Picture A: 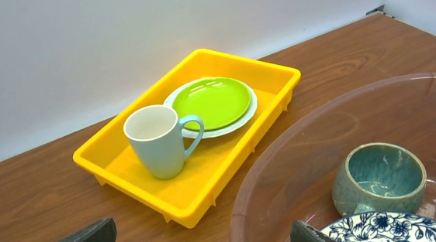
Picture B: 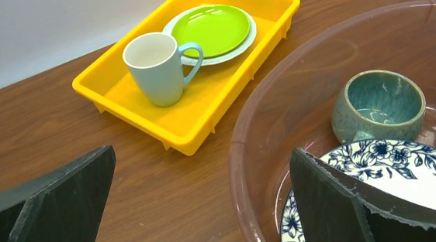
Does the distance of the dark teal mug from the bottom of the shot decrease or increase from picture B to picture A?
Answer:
Decrease.
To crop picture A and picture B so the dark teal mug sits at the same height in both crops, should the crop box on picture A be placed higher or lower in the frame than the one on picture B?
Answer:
Lower.
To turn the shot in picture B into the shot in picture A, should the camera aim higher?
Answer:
Yes.
